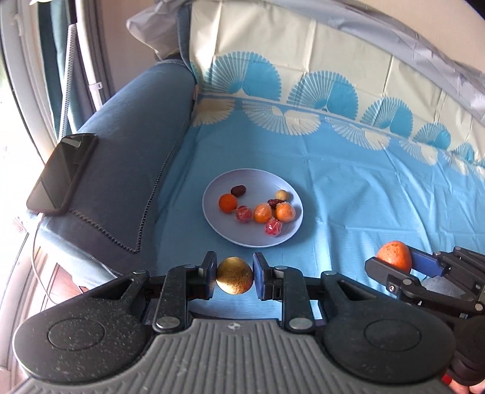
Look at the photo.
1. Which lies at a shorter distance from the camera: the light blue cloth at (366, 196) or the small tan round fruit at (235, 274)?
Between the light blue cloth at (366, 196) and the small tan round fruit at (235, 274), the lens is nearest to the small tan round fruit.
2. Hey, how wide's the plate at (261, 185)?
Measured across, the plate at (261, 185) comes to 19.4 cm.
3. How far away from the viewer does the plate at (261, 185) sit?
Relative to the camera, the plate at (261, 185) sits at a depth of 48.3 cm.
